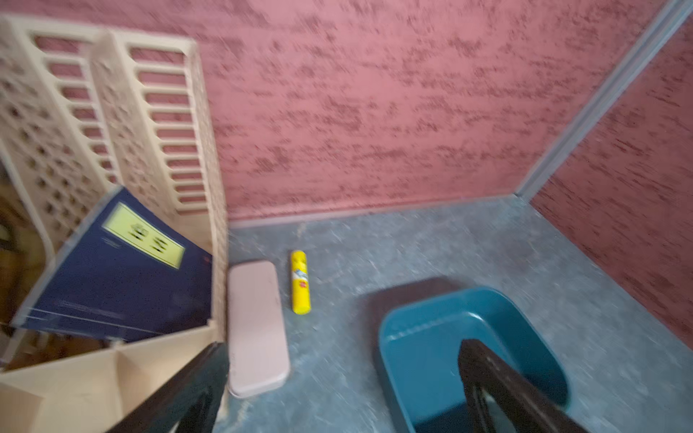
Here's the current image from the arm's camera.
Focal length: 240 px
If this photo were rotated 90 degrees clockwise, would the navy book end up nearer the top or bottom?
=> top
A gripper sweeps horizontally across the image from the left edge to the right edge. Which does it pass first, the yellow tube or the navy book?
=> the navy book
